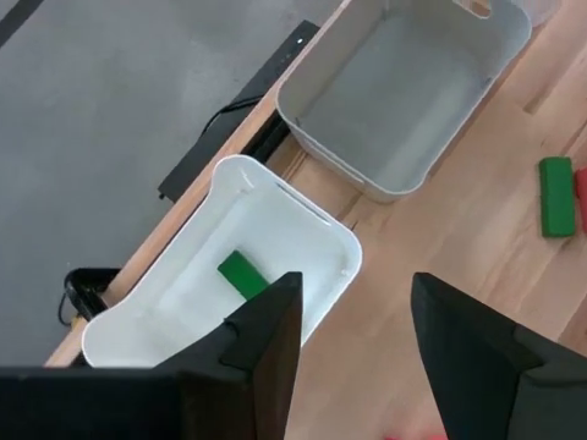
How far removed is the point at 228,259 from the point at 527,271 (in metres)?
0.275

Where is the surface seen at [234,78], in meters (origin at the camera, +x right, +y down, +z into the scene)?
(-0.188, -0.456, 1.301)

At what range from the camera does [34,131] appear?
4.457 ft

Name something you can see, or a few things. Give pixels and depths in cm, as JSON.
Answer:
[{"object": "white tray", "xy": [300, 220], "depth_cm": 37.3}]

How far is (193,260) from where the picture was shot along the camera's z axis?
15.05 inches

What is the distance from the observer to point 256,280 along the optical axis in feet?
1.196

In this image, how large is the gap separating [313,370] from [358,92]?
26.8 cm

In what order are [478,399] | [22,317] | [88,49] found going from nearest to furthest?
1. [478,399]
2. [22,317]
3. [88,49]

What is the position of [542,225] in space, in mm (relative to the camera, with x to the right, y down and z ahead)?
(232, 5, 348)

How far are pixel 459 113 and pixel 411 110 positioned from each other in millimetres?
46

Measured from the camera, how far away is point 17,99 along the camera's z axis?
1.383 meters

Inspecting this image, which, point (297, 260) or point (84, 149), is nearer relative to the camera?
point (297, 260)

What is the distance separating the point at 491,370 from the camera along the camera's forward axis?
6.5 cm

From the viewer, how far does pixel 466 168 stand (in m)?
0.367

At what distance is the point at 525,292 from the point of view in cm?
34.1

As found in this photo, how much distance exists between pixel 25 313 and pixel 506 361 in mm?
1502

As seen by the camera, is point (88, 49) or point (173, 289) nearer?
point (173, 289)

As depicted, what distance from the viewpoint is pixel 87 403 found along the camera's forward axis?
0.119 ft
